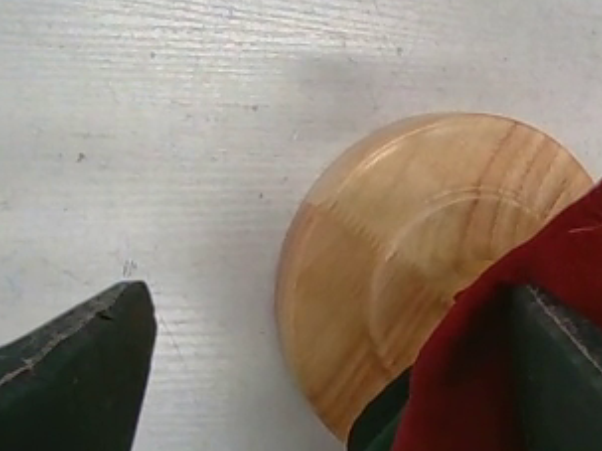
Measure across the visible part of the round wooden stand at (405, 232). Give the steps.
Physical span ≈ 13.4 cm
Endpoints: (285, 356), (514, 121)
Span in the image = √((514 − 285)² + (356 − 121)²) = 328 px
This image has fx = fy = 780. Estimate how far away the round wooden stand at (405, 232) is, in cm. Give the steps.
Distance = focal length × physical span ÷ span in the image = 780 × 13.4 ÷ 328 = 31.9 cm
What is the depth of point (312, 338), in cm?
30.5
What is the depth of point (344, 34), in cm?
31.3
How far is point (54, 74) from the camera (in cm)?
27.8
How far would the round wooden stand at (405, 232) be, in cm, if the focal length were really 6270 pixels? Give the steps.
Distance = focal length × physical span ÷ span in the image = 6270 × 13.4 ÷ 328 = 256.2 cm
